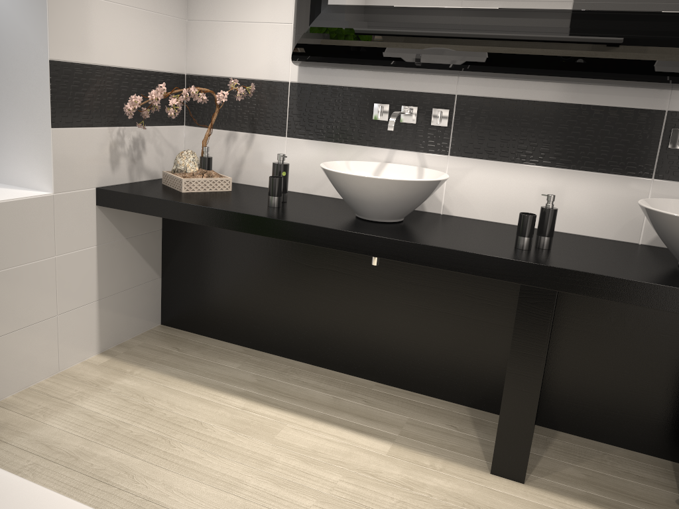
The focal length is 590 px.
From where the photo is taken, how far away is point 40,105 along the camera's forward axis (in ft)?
8.12

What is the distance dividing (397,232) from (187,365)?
51.8 inches

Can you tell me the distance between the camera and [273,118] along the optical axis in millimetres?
3062

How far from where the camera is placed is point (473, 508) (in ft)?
6.70

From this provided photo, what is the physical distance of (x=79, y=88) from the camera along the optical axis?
2.58 m

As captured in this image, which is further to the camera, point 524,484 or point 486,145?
point 486,145

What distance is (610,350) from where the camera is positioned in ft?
8.01

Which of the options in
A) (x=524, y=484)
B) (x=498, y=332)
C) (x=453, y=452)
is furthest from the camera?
(x=498, y=332)

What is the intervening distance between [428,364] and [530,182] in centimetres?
96

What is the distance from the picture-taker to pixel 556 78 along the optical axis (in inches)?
94.9

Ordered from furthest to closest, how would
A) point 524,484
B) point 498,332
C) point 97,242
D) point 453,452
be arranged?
point 97,242
point 498,332
point 453,452
point 524,484

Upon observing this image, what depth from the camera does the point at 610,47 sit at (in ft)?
7.21

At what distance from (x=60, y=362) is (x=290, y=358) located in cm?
110

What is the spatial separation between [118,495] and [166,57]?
2.11 meters

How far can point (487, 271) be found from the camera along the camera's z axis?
2.10 meters

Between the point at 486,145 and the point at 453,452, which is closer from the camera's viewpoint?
the point at 453,452

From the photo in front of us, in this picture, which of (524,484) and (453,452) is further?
(453,452)

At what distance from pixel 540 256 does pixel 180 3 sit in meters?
2.24

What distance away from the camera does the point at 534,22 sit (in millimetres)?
2267

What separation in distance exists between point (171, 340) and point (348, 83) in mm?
1647

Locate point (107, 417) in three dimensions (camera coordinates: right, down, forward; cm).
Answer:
(-95, 75, 241)

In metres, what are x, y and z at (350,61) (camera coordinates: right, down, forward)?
(0.05, -0.80, 2.70)

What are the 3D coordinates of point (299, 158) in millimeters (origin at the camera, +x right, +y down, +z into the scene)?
(-208, -400, 3045)
